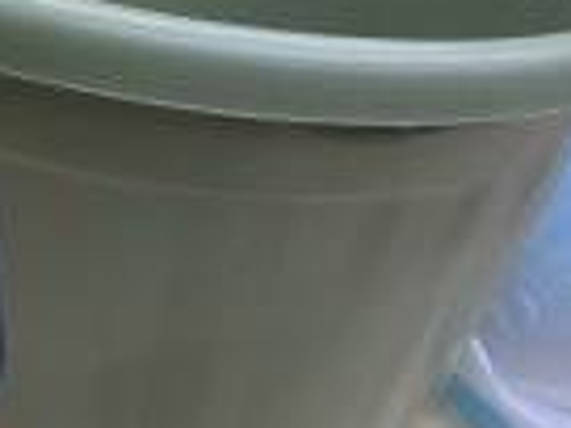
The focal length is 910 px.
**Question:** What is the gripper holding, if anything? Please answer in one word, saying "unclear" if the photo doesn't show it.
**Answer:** Unclear

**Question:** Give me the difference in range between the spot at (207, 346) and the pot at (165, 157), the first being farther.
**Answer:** 3.0 cm

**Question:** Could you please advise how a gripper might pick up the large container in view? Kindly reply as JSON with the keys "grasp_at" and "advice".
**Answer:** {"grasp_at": "rim", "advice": "Approach from above with one jaw inside and one outside the rim, close gently, and lift slowly while keeping it upright in case there is something inside."}

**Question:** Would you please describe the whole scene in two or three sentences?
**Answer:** A greyish-green container with a thick, rounded rim fills most of this blurry close-up, with part of its inside showing at the top. To the right there is something pale blue and whitish, with a darker blue strip near the bottom, but it is too blurred to identify.

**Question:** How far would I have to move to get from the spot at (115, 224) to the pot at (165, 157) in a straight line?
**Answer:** 1.7 cm

